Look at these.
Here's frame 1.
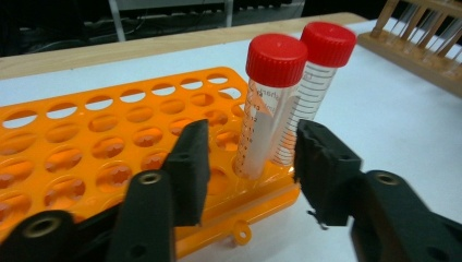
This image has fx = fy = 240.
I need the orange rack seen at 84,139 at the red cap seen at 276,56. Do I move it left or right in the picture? Right.
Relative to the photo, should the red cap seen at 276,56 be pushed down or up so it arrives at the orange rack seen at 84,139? Down.
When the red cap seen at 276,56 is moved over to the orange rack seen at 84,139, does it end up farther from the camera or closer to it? Farther.
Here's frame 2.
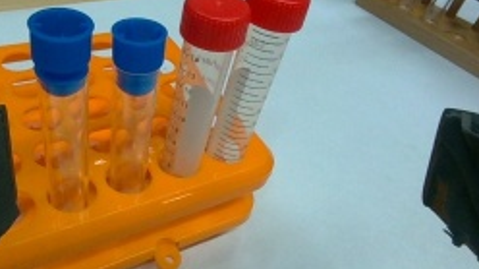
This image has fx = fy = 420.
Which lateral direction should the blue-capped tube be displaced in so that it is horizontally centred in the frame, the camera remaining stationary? Right.
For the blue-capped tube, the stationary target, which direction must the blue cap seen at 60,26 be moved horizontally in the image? Right.
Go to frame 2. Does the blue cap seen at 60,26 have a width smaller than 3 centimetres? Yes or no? Yes.
